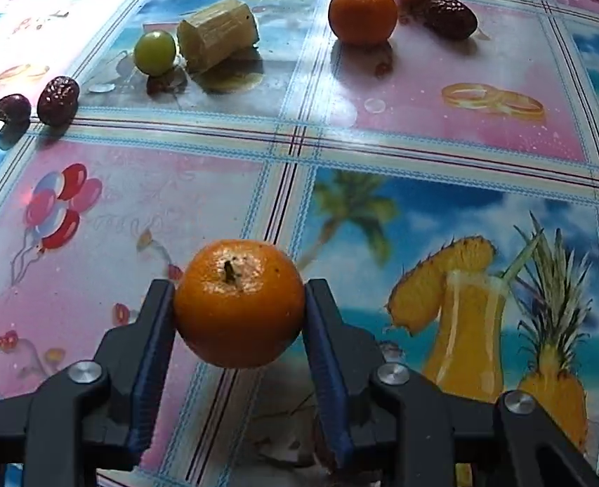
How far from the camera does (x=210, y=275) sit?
10.6 cm

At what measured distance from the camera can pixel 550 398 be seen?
0.12 meters

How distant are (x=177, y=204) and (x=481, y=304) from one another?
12.4cm

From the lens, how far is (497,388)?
0.13 metres

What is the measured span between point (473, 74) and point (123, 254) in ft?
0.61

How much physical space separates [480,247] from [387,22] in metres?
0.12

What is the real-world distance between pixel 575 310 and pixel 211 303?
0.13 m

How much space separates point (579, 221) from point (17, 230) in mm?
248

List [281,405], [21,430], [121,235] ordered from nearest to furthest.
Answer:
[21,430] < [281,405] < [121,235]

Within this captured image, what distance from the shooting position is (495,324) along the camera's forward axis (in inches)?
5.47

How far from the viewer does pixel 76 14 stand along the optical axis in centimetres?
26.4

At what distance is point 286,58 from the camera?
0.21 meters

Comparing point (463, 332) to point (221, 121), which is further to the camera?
point (221, 121)

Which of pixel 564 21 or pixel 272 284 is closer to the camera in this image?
pixel 272 284

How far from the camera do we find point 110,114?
0.657 feet

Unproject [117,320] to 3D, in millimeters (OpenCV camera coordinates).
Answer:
(-66, 30, 149)

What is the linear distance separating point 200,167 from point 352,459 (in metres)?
0.14

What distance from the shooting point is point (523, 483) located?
0.06 meters

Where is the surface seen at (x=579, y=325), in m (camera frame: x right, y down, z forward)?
(0.105, 0.033, 0.135)

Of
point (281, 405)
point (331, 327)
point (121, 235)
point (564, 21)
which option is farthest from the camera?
point (564, 21)

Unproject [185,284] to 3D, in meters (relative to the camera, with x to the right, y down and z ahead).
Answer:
(-0.029, 0.011, 0.108)

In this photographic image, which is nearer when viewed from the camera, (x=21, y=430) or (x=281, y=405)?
(x=21, y=430)

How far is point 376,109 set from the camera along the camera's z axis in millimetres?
188
